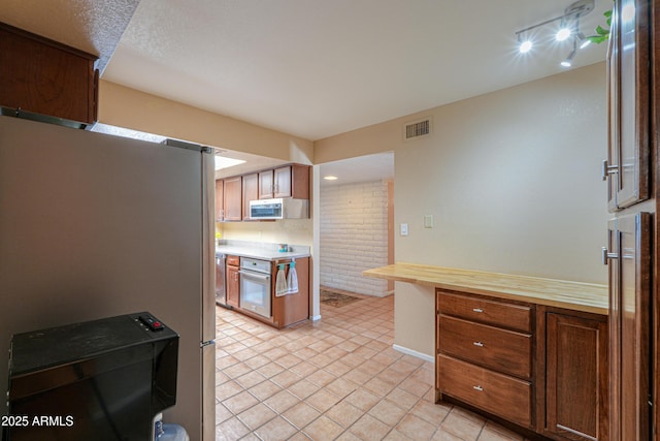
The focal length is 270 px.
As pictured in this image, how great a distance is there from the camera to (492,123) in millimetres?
2371

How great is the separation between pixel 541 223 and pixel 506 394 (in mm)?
1265

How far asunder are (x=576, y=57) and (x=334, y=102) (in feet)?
5.89

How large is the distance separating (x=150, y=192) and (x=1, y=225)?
15.1 inches

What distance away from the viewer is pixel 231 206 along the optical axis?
467cm

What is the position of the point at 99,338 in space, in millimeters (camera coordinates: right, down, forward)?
(-622, 317, 738)

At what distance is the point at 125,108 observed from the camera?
226cm

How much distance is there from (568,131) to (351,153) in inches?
80.7

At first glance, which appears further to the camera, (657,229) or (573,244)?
(573,244)

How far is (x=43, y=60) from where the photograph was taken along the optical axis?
1143mm

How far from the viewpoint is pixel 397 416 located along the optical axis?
1926 millimetres

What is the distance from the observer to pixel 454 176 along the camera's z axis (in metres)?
2.57

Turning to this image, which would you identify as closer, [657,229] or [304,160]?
[657,229]

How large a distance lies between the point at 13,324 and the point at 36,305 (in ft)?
0.21

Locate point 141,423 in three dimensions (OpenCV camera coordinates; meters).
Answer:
(-0.51, 0.55, 0.75)

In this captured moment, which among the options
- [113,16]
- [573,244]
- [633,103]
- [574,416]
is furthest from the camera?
[573,244]

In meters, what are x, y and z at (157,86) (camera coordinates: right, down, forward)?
(-1.42, -1.10, 2.25)

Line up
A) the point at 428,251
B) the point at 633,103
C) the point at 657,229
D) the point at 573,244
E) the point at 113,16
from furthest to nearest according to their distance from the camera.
the point at 428,251 → the point at 573,244 → the point at 113,16 → the point at 633,103 → the point at 657,229

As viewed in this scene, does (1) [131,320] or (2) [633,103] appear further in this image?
(1) [131,320]

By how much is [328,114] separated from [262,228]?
8.48 ft

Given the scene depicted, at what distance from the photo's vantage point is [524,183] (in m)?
2.22

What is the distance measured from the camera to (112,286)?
3.14 feet

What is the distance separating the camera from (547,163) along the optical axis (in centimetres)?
212
